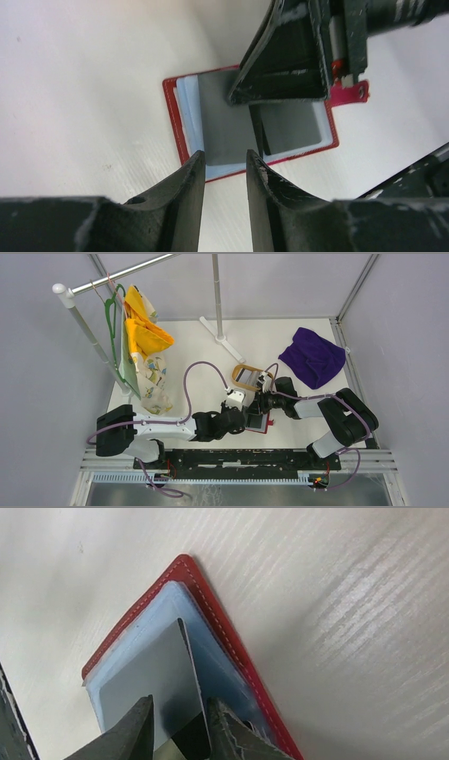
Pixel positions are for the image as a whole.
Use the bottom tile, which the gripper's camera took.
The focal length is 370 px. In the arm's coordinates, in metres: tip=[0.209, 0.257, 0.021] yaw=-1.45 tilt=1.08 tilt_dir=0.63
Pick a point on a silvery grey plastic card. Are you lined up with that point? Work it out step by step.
Silvery grey plastic card: pixel (151, 678)
Going straight down, the gripper lands at: (187, 702)
Error right in the image ≈ -0.024 m
Error up in the image ≈ 0.008 m
Image right, in the arm's axes = (cos(yaw), sin(yaw)) = (cos(-1.45), sin(-1.45)) = (0.121, -0.993)
Image up, in the arm's axes = (-sin(yaw), cos(yaw)) = (0.993, 0.121)
Move = error right × image right + error up × image up = -0.024 × (0.121, -0.993) + 0.008 × (0.993, 0.121) = (0.005, 0.025) m
Goal = tip + move = (0.209, 0.257) + (0.005, 0.025) = (0.214, 0.282) m
Distance to move = √(0.005² + 0.025²) = 0.025 m
Lined up (within 0.02 m)? 0.025 ≥ 0.02, so no
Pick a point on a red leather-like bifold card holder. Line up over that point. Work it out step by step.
Red leather-like bifold card holder: pixel (213, 656)
Going straight down, the gripper lands at: (187, 702)
Error right in the image ≈ 0.008 m
Error up in the image ≈ 0.018 m
Image right, in the arm's axes = (cos(yaw), sin(yaw)) = (cos(-1.45), sin(-1.45)) = (0.121, -0.993)
Image up, in the arm's axes = (-sin(yaw), cos(yaw)) = (0.993, 0.121)
Move = error right × image right + error up × image up = 0.008 × (0.121, -0.993) + 0.018 × (0.993, 0.121) = (0.019, -0.006) m
Goal = tip + move = (0.209, 0.257) + (0.019, -0.006) = (0.228, 0.251) m
Distance to move = √(0.019² + (-0.006)²) = 0.01992 m
Lined up to begin with (within 0.02 m)? 0.01992 < 0.02, so yes
